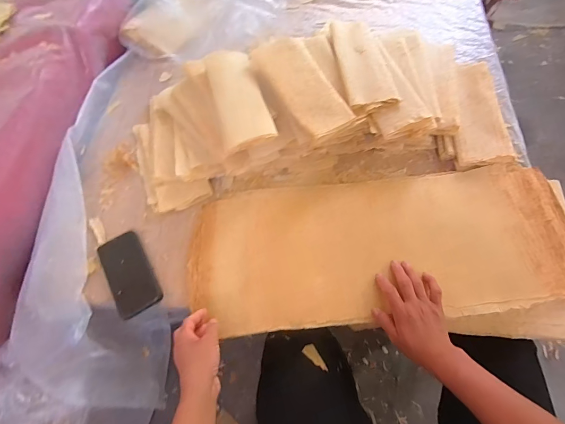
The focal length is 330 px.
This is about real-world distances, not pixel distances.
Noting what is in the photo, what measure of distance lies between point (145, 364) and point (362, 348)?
603 mm

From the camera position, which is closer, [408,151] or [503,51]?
[408,151]

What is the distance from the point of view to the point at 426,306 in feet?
1.699

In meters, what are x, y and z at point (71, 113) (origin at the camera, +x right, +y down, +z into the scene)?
(-0.493, -0.232, 0.845)

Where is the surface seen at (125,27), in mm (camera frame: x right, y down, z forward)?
(-421, -499, 953)

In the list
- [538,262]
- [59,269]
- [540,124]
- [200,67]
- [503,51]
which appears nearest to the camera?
[538,262]

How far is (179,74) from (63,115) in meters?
0.284

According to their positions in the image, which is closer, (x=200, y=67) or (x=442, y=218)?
(x=442, y=218)

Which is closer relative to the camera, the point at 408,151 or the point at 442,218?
the point at 442,218

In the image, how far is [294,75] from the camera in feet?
2.264

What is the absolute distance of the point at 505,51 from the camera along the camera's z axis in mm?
1638

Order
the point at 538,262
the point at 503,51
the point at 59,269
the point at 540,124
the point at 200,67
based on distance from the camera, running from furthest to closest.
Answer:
the point at 503,51 > the point at 540,124 > the point at 200,67 > the point at 59,269 > the point at 538,262

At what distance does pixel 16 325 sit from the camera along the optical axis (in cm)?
65.2

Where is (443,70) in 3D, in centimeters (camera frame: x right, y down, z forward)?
(37.3, -32.8, 73.9)

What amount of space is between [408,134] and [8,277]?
82.3 cm

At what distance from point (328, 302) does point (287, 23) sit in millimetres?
820

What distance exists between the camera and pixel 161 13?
0.973 m

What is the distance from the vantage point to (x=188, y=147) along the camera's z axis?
754 millimetres

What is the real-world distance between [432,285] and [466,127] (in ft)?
1.231

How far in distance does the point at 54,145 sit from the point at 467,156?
902 millimetres

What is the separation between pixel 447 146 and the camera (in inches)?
27.08

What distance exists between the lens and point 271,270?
618mm

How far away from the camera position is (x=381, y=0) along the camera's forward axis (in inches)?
38.75
